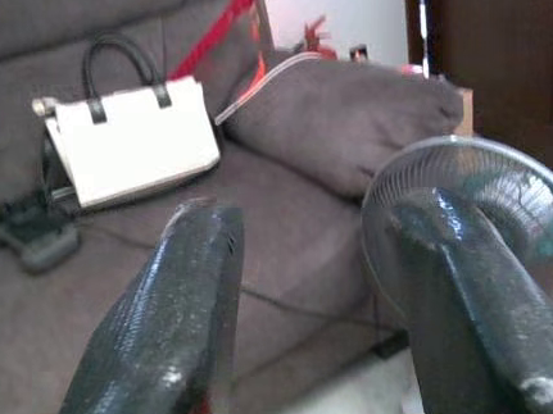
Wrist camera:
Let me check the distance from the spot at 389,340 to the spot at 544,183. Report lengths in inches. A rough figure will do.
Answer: 22
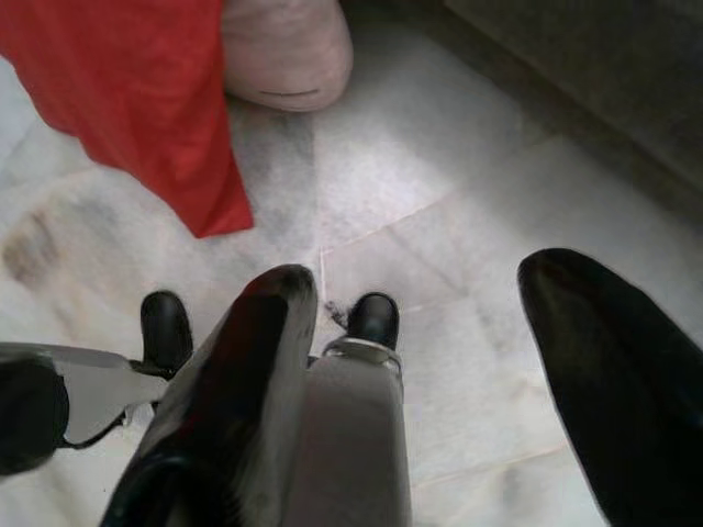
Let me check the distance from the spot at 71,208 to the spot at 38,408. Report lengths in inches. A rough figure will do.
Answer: 16
